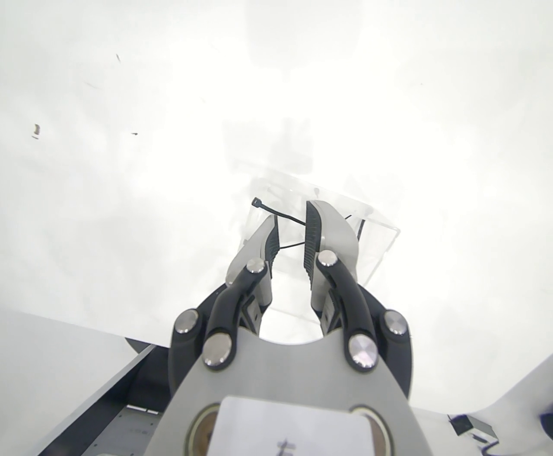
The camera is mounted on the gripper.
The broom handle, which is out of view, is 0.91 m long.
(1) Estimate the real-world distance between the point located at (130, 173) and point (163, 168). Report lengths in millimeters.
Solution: 29 mm
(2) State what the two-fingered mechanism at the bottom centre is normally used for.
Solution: Gripping and picking up objects
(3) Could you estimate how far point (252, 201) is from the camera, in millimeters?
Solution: 157 mm
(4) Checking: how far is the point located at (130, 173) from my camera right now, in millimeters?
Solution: 155 mm
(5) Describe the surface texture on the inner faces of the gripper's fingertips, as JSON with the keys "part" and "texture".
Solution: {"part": "inner fingertip faces", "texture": "ridged"}
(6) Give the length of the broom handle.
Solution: 0.91 m
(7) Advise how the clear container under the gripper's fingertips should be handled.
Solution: Gently, without squeezing hard
